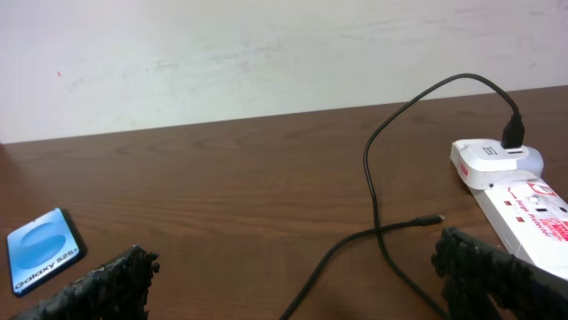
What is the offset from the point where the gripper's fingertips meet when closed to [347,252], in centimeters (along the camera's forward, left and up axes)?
(19.6, -6.7, -6.0)

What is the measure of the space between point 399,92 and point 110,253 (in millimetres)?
542

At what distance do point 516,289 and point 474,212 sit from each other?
28.6 cm

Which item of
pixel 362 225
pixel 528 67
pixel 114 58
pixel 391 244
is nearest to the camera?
pixel 391 244

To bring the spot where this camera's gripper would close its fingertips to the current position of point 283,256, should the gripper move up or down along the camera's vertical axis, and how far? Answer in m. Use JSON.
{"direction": "down", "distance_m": 0.068}

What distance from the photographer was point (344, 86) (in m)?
0.57

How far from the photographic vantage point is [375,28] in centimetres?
50.6

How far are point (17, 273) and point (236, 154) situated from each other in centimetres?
32.5

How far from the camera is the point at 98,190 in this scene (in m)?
0.48

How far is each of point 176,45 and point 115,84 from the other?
0.20 metres

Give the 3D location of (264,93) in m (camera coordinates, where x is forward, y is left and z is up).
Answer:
(0.611, 0.035, 0.137)

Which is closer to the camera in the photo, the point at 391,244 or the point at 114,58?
the point at 391,244

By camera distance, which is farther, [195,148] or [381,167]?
[195,148]

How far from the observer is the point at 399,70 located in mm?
534

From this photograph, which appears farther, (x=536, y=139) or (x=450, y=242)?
(x=536, y=139)

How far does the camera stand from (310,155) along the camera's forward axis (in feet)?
1.51

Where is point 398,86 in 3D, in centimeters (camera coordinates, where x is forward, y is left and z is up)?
(54.9, -22.3, 13.8)

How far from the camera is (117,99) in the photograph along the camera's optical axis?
27.22 inches

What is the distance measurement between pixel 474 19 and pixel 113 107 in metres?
0.78

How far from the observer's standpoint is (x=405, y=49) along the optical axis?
1.688ft

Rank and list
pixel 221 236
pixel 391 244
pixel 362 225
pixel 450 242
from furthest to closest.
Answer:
pixel 221 236 → pixel 362 225 → pixel 391 244 → pixel 450 242

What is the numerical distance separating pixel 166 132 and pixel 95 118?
238mm

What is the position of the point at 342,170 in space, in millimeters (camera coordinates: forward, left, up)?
(411, -87, -17)

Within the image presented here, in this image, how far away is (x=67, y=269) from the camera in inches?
13.43

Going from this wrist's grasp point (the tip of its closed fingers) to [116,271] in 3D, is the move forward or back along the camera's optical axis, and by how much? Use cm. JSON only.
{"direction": "back", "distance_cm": 1.7}

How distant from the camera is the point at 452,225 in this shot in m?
0.29

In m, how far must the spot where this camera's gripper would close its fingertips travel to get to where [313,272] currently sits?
0.20
